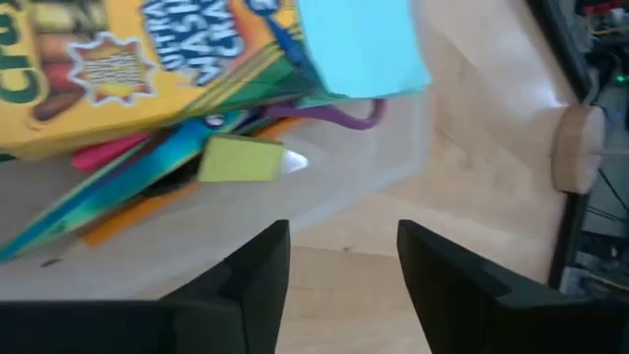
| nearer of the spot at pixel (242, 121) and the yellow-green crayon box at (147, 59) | The yellow-green crayon box at (147, 59). |
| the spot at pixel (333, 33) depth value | 14.0 cm. |
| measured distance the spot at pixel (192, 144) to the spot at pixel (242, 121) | 2.4 cm. |
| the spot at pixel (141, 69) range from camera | 9.3 cm. |
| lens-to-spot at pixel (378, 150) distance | 23.1 cm. |
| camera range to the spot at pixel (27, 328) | 3.6 cm. |
